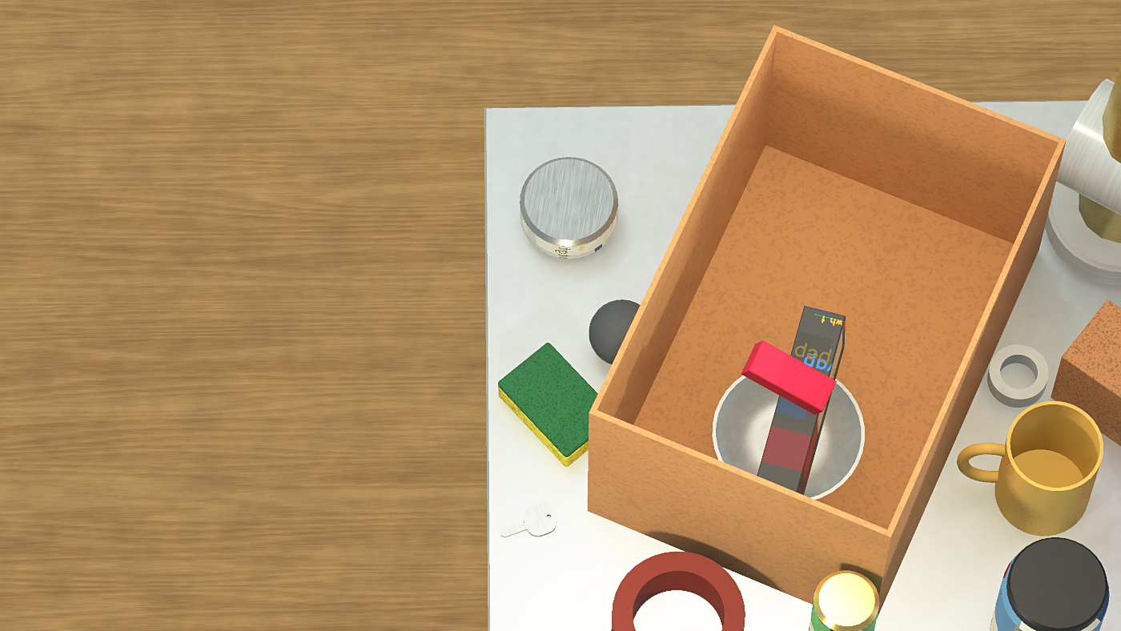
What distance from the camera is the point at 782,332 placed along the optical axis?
12.161 feet

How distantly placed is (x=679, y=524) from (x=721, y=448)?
9.3cm

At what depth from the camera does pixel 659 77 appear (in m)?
4.59

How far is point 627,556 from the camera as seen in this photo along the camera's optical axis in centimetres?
362.9

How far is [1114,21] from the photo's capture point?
4.62 m

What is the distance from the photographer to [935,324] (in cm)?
371.0

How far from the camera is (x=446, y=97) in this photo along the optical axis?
15.032 ft

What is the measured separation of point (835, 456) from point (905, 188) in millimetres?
253

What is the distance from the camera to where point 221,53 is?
460.3 centimetres

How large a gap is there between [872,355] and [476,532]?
2.610ft

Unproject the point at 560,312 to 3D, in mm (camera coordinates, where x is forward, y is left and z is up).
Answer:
(3717, 0, 2)

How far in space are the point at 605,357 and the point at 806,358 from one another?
20.0 centimetres

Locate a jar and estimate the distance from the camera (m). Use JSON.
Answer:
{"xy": [1052, 589], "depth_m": 3.482}

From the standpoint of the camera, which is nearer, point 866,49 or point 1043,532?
point 1043,532

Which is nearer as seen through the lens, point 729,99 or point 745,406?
point 745,406

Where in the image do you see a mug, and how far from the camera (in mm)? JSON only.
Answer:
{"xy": [1042, 468], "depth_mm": 3656}

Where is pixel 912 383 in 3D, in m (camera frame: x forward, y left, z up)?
(3.688, -0.301, -0.058)

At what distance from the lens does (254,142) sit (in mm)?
4561
